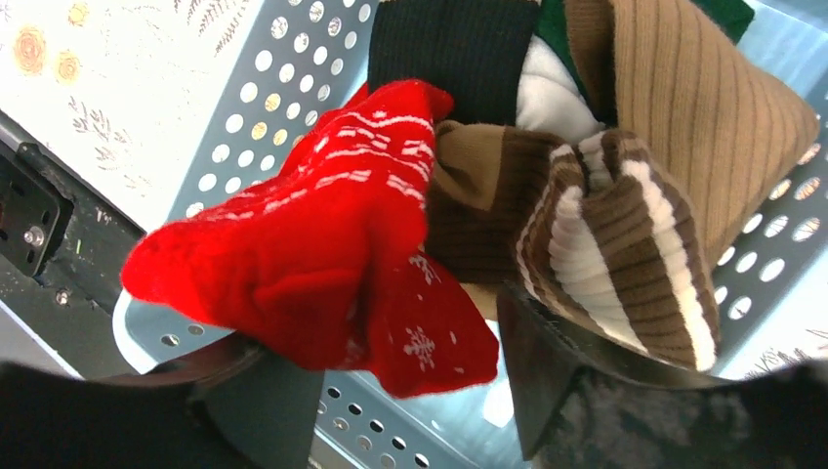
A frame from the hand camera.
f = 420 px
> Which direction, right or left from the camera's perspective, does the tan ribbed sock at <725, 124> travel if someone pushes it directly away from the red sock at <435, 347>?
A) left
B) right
B
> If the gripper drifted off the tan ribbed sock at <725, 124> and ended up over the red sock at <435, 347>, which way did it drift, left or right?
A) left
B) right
A
